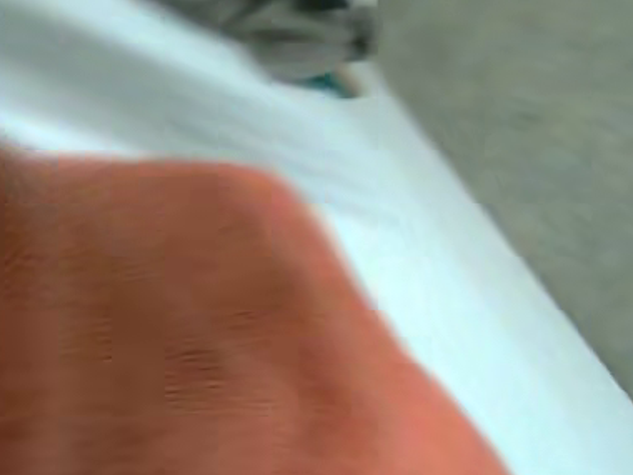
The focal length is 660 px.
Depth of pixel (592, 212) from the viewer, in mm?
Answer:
651 millimetres.
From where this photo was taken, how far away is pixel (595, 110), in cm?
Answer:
Close to 66.0 centimetres.
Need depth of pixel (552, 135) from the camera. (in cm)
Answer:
Maybe 68.5 centimetres.
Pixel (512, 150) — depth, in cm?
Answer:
71.0 centimetres.
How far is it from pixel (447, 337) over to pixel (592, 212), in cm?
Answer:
Around 31.1 centimetres, point to point.
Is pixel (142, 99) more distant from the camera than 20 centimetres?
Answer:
yes
